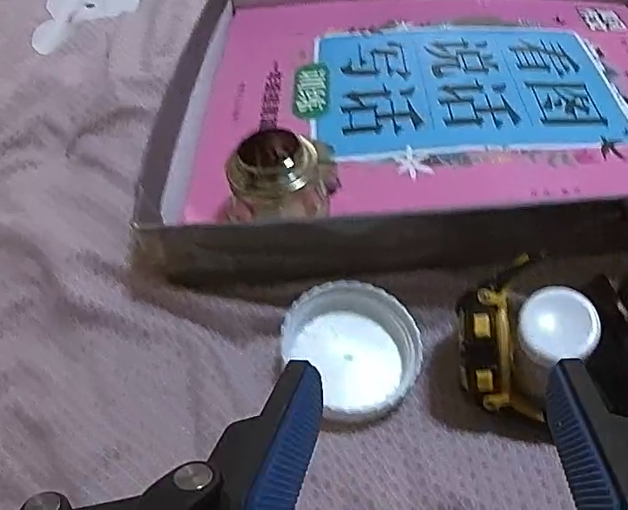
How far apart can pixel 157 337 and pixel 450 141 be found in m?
0.16

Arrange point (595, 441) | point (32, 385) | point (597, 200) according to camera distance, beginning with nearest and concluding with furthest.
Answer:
point (595, 441)
point (597, 200)
point (32, 385)

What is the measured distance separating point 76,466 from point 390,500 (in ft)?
0.39

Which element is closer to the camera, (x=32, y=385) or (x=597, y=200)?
(x=597, y=200)

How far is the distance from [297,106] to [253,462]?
21.8cm

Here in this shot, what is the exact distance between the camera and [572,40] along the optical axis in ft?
0.95

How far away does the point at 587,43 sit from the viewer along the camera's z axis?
28.9cm

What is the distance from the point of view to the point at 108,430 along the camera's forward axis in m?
0.18

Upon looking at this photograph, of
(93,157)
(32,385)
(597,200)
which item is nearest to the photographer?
(597,200)

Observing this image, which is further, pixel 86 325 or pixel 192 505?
pixel 86 325

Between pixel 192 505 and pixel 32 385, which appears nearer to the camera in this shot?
pixel 192 505

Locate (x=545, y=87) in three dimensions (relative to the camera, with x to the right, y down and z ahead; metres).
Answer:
(0.124, -0.093, 0.262)

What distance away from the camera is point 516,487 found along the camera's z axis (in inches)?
6.17

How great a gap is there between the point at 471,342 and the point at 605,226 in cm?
7.8

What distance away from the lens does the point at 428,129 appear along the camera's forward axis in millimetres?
250

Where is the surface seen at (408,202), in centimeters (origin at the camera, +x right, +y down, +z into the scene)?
(4.0, -2.2, 22.5)

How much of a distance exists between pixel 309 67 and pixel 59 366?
0.674 ft

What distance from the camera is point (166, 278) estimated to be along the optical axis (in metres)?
0.22

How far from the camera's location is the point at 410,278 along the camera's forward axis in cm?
21.0

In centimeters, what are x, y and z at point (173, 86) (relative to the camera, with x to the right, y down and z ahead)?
(-7.2, -8.1, 25.1)

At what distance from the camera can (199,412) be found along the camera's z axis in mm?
186

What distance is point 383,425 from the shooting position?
17.9 centimetres

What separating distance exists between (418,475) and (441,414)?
0.081 ft
